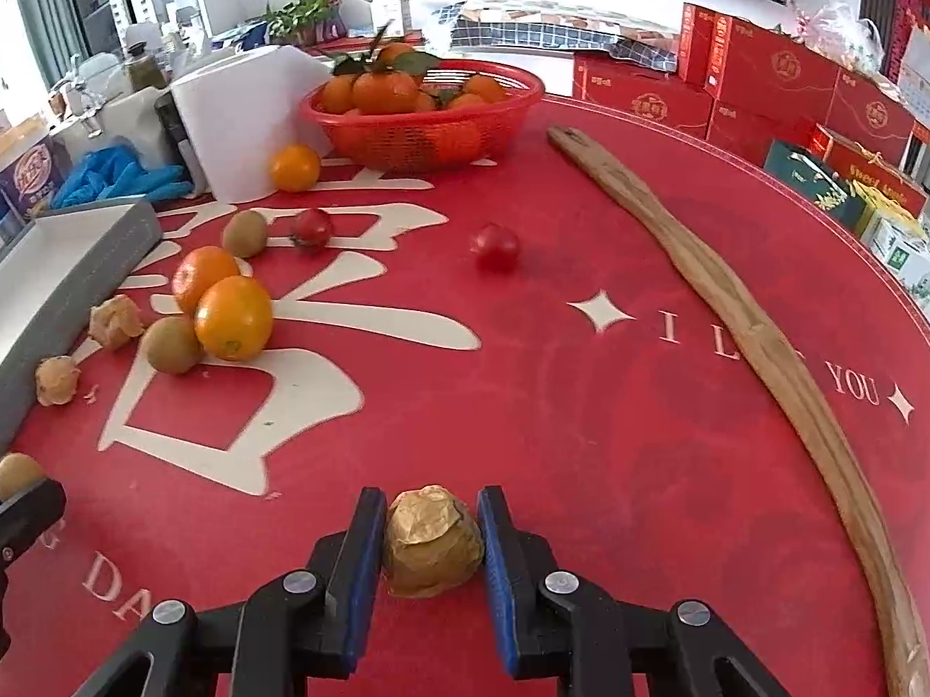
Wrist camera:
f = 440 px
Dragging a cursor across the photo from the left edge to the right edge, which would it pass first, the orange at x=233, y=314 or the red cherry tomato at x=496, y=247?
the orange
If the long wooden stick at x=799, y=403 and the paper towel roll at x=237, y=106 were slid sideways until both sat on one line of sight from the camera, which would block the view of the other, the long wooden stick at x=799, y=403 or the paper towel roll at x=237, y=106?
the long wooden stick
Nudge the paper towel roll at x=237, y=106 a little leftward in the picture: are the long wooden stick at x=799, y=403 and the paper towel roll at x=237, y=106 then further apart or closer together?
further apart
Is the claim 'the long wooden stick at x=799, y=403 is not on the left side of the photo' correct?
yes
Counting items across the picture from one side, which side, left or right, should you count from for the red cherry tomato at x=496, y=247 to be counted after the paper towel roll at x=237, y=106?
left
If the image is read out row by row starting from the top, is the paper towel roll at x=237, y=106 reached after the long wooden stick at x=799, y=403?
no
